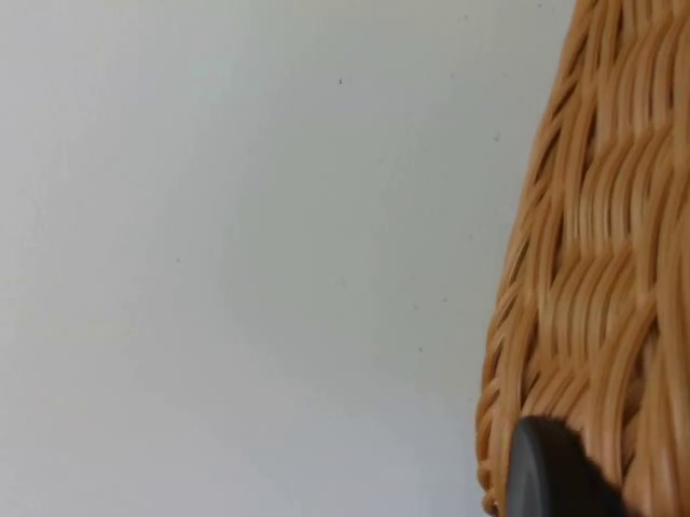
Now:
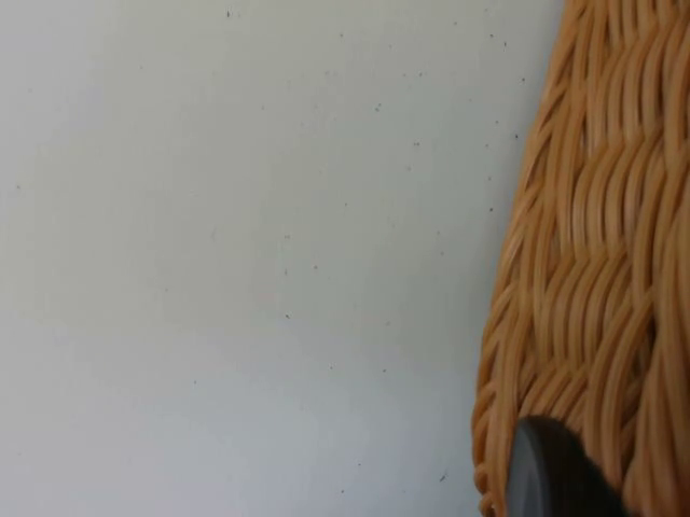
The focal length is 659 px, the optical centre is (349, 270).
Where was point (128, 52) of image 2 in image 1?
[271, 102]
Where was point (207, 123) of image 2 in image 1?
[346, 151]
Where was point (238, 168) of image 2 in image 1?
[380, 188]
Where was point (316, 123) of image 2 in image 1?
[451, 132]
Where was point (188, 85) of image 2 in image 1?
[325, 121]
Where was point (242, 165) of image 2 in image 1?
[382, 184]
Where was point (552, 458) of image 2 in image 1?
on the gripper
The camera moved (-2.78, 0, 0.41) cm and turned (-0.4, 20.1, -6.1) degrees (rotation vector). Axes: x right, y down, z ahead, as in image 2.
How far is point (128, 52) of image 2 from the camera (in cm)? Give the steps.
Same point in image 1: (271, 102)
Lens distortion: small
Without the rotation = (271, 102) rotated by (0.4, -20.1, 6.1) degrees = (37, 57)
Parallax in x = 37 - 128 = -91 px
Pixels from centre = 37 - 349 = -312 px
Depth = (focal length * move right - pixels from centre * move ahead) / parallax = (659 * (-2.78) - (-312) * 0.41) / (-91) = (-1832.02 - (-127.92)) / (-91) = -1704.1 / (-91) = 18.7 cm
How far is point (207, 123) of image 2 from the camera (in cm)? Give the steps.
Same point in image 1: (346, 151)
Lens distortion: small
Without the rotation = (346, 151) rotated by (0.4, -20.1, 6.1) degrees = (119, 126)
Parallax in x = 119 - 207 = -88 px
Pixels from centre = 119 - 349 = -230 px
Depth = (focal length * move right - pixels from centre * move ahead) / parallax = (659 * (-2.78) - (-230) * 0.41) / (-88) = (-1832.02 - (-94.3)) / (-88) = -1737.72 / (-88) = 19.7 cm
